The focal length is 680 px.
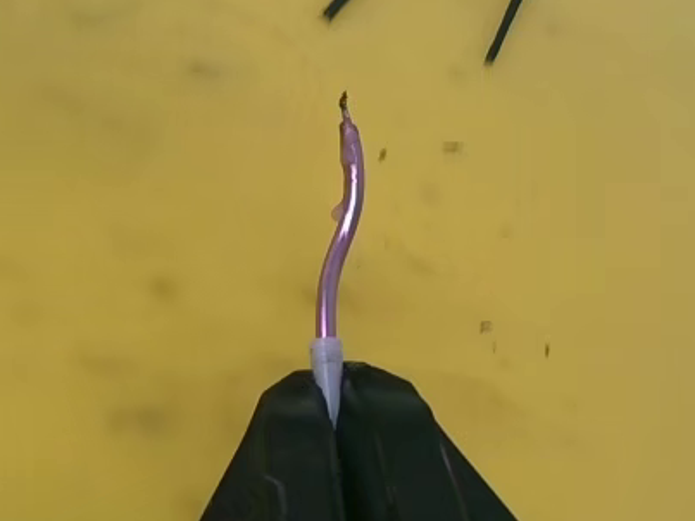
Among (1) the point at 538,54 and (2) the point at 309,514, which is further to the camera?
(1) the point at 538,54

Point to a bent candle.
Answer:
(333, 245)

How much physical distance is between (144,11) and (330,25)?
4.7 cm

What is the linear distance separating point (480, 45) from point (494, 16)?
0.044ft

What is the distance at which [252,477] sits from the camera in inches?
2.71

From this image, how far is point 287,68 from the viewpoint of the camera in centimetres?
16.7

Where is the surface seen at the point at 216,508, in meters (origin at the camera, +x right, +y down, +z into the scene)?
(-0.013, 0.025, 0.066)

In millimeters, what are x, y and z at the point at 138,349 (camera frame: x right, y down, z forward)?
(-40, 17, 123)

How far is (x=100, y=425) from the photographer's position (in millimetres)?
115

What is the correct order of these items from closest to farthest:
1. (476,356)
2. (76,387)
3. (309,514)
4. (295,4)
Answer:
(309,514) → (76,387) → (476,356) → (295,4)

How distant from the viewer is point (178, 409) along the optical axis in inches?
4.71

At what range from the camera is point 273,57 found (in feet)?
0.549

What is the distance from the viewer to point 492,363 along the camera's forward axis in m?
0.143

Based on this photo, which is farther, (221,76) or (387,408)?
(221,76)

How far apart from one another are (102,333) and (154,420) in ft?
0.064

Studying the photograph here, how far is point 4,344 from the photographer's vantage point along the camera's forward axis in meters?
0.118

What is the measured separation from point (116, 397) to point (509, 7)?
0.152m

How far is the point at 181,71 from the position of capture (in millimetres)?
157
